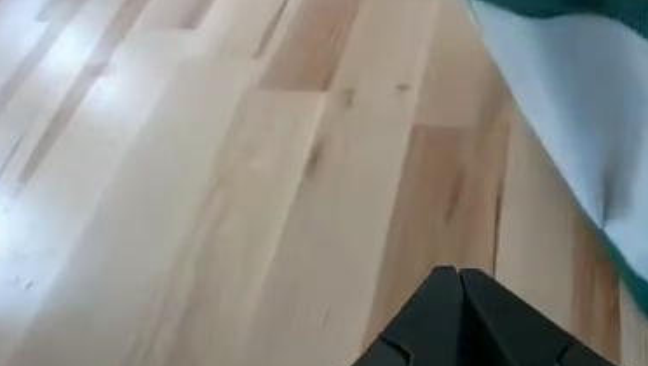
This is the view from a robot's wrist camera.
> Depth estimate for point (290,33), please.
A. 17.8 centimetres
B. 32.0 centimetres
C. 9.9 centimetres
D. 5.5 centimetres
B.
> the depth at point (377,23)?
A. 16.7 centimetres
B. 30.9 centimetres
B.
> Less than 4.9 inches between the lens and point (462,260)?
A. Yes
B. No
B.
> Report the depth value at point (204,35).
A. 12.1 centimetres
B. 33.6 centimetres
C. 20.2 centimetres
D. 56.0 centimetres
B.
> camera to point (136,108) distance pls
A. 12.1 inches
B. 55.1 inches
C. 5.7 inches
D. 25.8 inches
A.
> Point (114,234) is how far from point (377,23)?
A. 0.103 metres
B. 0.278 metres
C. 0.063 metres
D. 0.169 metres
D.
